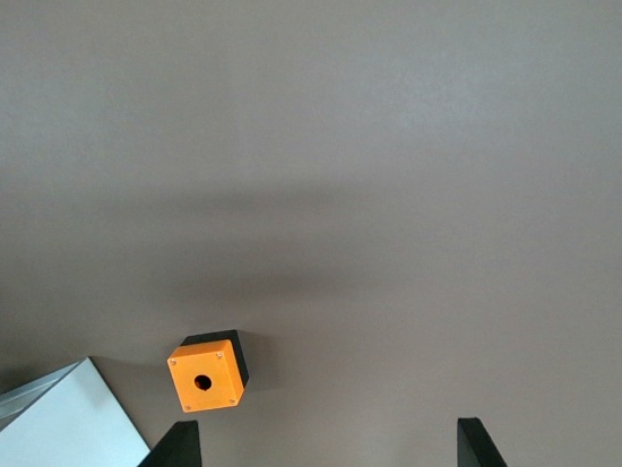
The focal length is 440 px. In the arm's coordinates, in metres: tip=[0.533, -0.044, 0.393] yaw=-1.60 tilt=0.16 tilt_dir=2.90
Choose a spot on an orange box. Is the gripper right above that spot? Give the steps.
Orange box: pixel (208, 366)
Spot straight below the gripper: (356, 228)
Error right in the picture ≈ -0.180 m
Error up in the picture ≈ -0.160 m
Picture right, in the arm's axes = (cos(yaw), sin(yaw)) = (cos(-1.60), sin(-1.60)) = (-0.029, -1.000)
Picture up, in the arm's axes = (-sin(yaw), cos(yaw)) = (1.000, -0.029)
Move = error right × picture right + error up × picture up = -0.180 × (-0.029, -1.000) + (-0.160) × (1.000, -0.029) = (-0.155, 0.185) m
Goal = tip + move = (0.533, -0.044) + (-0.155, 0.185) = (0.378, 0.141) m
Distance to move = √((-0.155)² + 0.185²) = 0.241 m
Lined up (within 0.02 m)? 0.241 ≥ 0.02, so no
